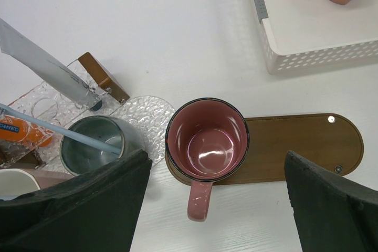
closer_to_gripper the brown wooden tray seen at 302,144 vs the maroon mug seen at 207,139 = maroon mug
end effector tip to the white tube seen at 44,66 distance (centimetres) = 23.3
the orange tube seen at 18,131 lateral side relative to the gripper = left
